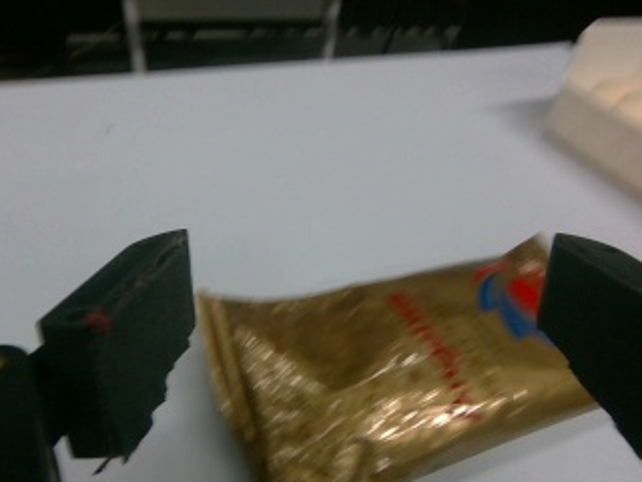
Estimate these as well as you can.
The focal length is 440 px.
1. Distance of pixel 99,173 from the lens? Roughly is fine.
Approximately 27 centimeters.
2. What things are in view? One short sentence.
A shiny gold packet and part of a pale carton are on a white table, with dark gripper fingers at the edges.
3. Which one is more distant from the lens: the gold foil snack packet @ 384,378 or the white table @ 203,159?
The white table sits farther back.
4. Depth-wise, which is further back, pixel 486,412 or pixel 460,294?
pixel 460,294
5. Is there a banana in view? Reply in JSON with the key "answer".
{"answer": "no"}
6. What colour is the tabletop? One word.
White
